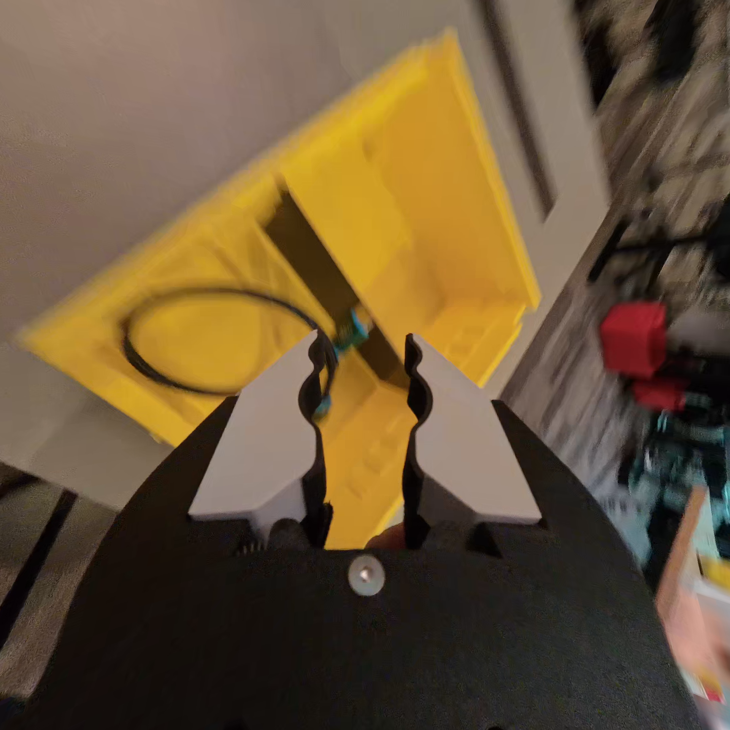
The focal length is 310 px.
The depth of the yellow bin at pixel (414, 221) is 30.7 cm.
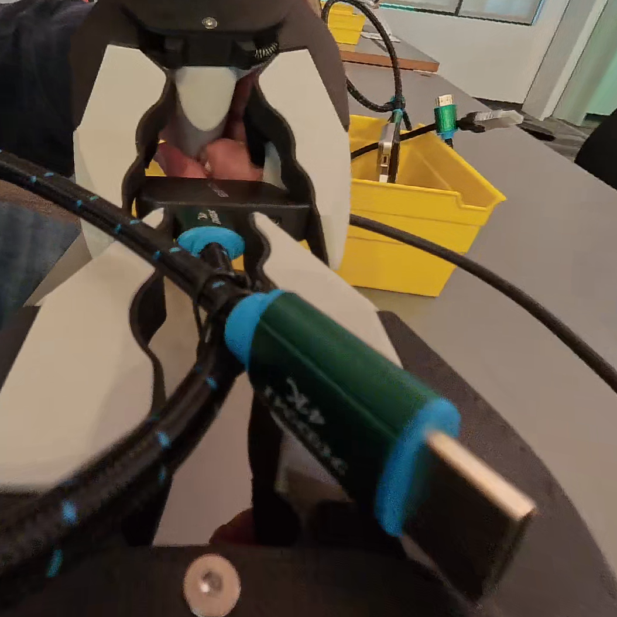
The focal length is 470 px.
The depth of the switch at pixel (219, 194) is 16.5 cm.
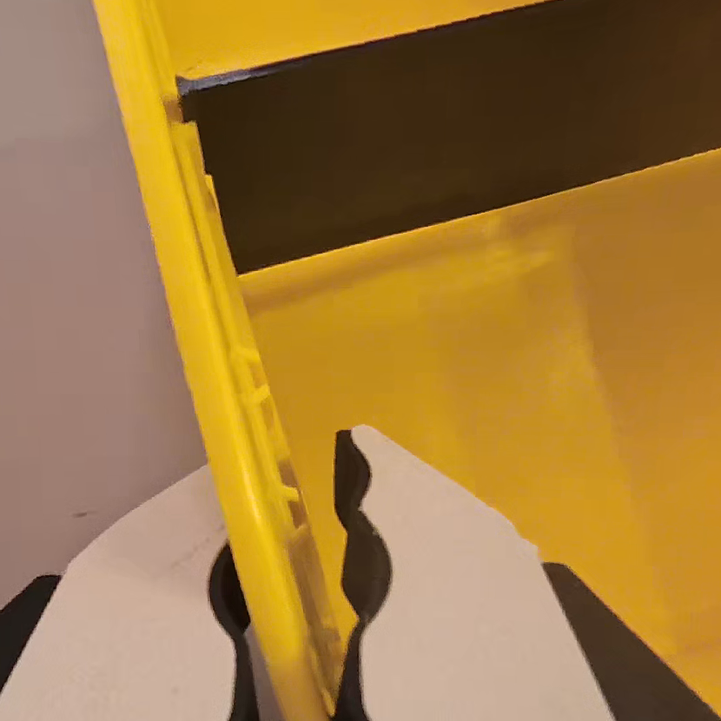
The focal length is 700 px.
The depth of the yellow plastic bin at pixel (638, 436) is 19.6 cm.
